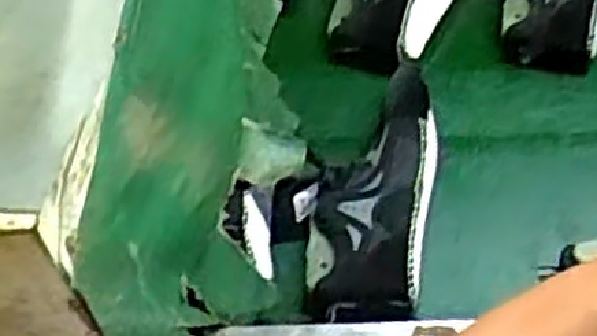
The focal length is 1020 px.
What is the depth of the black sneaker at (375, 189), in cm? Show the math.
Edge pixels: (401, 64), (362, 321)
Actual span parallel to the image plane ≈ 27.9 cm
Span in the image = √((401 - 362)² + (321 - 64)²) = 260 px
Distance = focal length × actual span / span in the image = 1020 × 27.9 / 260 = 109.5 cm
